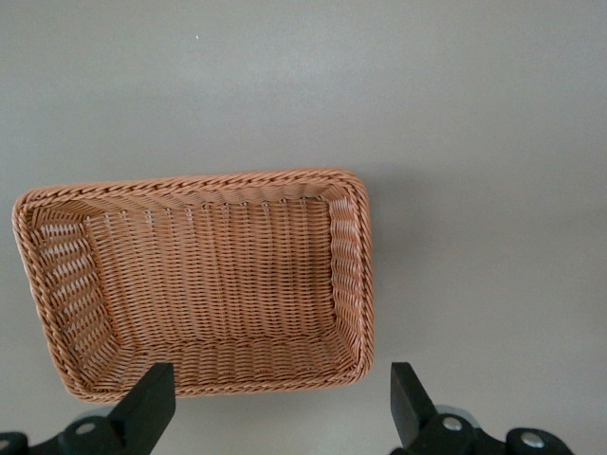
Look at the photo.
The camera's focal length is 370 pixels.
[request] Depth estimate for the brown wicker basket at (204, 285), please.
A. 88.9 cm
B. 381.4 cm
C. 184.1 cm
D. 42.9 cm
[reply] D
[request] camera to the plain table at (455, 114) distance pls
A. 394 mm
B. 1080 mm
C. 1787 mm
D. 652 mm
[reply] A
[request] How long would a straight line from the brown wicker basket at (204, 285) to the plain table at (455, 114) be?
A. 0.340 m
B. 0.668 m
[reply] A
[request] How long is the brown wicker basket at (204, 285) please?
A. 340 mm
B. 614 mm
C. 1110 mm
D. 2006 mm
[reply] A
